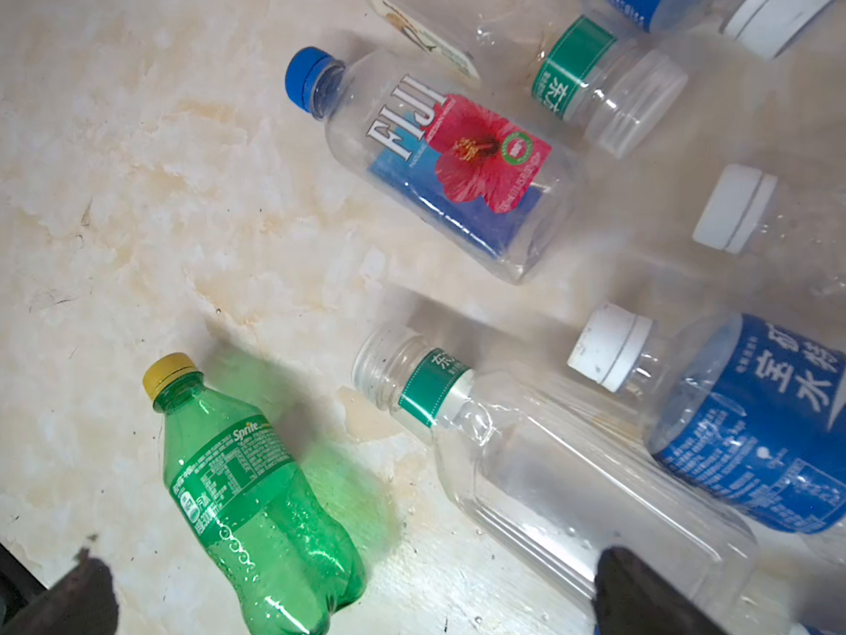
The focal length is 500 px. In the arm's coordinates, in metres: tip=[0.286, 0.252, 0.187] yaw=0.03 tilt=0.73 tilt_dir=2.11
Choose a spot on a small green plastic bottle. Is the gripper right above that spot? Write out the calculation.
Small green plastic bottle: at (283, 552)
Spot straight below the gripper: (465, 468)
Offset right in the image ≈ -0.088 m
Offset up in the image ≈ -0.041 m
Image right, in the arm's axes = (cos(yaw), sin(yaw)) = (cos(0.03), sin(0.03)) = (1.000, 0.030)
Image up, in the arm's axes = (-sin(yaw), cos(yaw)) = (-0.030, 1.000)
Move = offset right * image right + offset up * image up = -0.088 * (1.000, 0.030) + (-0.041) * (-0.030, 1.000) = (-0.087, -0.044) m
New position = tip + move = (0.286, 0.252) + (-0.087, -0.044) = (0.199, 0.208) m
Length of the move = sqrt((-0.087)^2 + (-0.044)^2) = 0.097 m
Lined up (within 0.02 m)? 0.097 >= 0.02, so no
